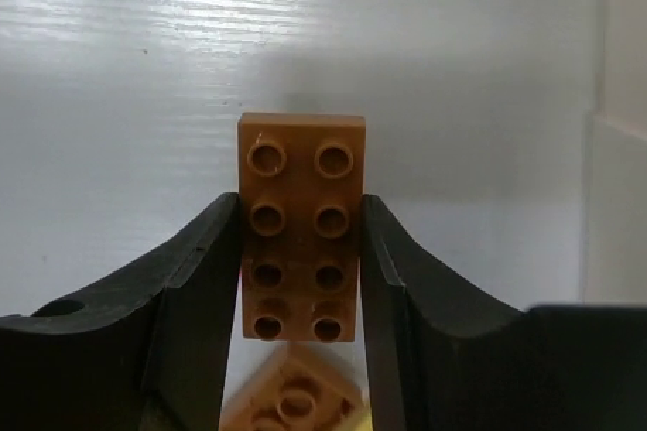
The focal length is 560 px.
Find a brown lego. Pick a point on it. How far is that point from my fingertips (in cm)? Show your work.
Where the fingertips would meet: pixel (300, 208), depth ≈ 14.9 cm
Brown lego: pixel (301, 161), depth ≈ 13.8 cm
Forward = object depth − fingertip depth = 13.8 − 14.9 = -1.1 cm
Right of the fingertips ≈ 0.1 cm
Down from the fingertips ≈ -1.3 cm
Total distance = √(forward² + right² + down²) = √((-1.1)² + 0.1² + (-1.3)²) = 1.7 cm
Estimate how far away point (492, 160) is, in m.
0.171
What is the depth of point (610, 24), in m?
0.159
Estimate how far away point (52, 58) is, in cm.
16.7
